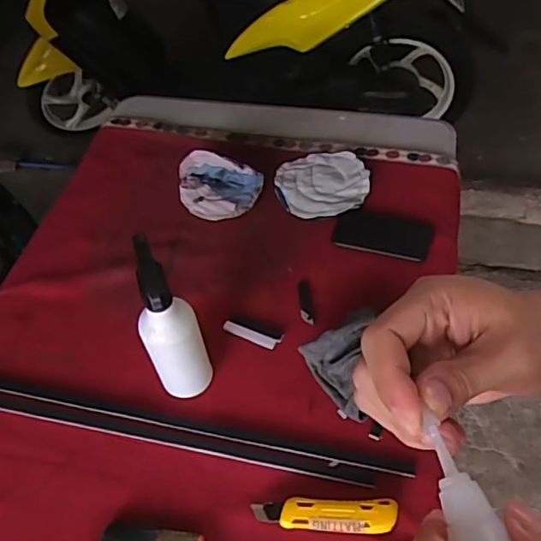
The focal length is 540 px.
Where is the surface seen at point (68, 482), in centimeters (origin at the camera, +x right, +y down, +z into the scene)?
(-24.5, 25.7, 65.0)

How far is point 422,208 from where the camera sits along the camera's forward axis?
0.903 meters

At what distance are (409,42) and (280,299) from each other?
1.291 m

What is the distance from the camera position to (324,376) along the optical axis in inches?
28.18

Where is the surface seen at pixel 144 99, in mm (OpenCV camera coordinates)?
(-269, -363, 1142)

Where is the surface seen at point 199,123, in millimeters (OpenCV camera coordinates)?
(-150, -308, 1126)

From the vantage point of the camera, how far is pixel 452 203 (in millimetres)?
903

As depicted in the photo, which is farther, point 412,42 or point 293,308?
point 412,42

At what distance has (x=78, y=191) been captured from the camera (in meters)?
0.991

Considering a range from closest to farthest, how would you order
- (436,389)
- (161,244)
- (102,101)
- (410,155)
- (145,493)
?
(436,389), (145,493), (161,244), (410,155), (102,101)

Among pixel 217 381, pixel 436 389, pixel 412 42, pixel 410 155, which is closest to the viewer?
pixel 436 389

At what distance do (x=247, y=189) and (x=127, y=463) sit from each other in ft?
1.641

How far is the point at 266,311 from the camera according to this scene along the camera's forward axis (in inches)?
31.52

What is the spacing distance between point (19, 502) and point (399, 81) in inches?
63.22

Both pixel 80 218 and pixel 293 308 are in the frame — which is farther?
pixel 80 218

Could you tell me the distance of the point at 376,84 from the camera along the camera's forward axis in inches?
67.22

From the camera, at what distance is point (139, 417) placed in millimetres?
705

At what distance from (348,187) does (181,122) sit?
1.352 ft

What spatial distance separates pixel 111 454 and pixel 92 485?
1.67 inches

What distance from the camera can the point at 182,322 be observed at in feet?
2.050

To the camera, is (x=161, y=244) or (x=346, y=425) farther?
(x=161, y=244)

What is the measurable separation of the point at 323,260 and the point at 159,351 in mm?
325

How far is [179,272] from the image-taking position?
85.4 cm
